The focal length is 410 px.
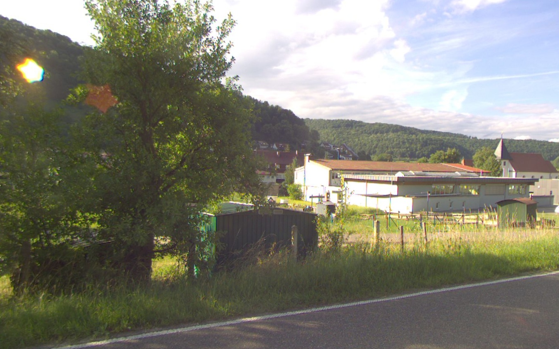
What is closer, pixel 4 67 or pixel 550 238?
pixel 4 67

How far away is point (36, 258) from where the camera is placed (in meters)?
6.46

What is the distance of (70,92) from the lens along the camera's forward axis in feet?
20.9

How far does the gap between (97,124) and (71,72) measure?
72 centimetres

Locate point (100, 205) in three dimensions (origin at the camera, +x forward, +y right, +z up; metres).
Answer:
(6.14, -2.69, -0.45)

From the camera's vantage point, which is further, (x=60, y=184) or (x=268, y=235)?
(x=268, y=235)

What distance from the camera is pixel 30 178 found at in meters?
5.79

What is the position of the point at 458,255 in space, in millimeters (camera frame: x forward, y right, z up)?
(7660, 3433, -1489)

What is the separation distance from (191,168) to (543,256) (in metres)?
7.29

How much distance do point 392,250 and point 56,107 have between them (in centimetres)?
666

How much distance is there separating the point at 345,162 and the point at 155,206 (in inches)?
2896

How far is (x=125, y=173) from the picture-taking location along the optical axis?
271 inches

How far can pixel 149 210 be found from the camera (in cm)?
568

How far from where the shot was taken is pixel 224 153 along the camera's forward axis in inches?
252

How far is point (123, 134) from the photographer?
6.16m

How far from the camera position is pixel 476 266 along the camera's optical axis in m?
7.15

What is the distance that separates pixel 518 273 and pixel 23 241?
820 cm

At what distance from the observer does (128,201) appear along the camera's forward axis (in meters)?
5.96

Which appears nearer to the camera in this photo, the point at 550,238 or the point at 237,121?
the point at 237,121

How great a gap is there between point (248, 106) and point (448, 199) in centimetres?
5782

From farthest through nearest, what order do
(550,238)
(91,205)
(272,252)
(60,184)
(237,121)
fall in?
1. (550,238)
2. (272,252)
3. (237,121)
4. (91,205)
5. (60,184)

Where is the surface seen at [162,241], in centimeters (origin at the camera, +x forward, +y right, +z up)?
(724, -209, -116)

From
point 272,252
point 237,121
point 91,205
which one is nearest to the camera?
point 91,205
